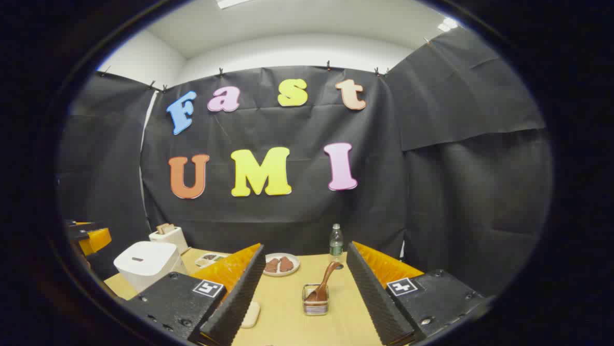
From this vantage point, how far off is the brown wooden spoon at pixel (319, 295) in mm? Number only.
365
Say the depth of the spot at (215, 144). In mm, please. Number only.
905
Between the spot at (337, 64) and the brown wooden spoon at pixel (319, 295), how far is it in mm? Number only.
1619
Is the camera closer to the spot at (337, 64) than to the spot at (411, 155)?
No.
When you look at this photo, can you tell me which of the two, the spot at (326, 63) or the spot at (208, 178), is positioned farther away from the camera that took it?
spot at (326, 63)
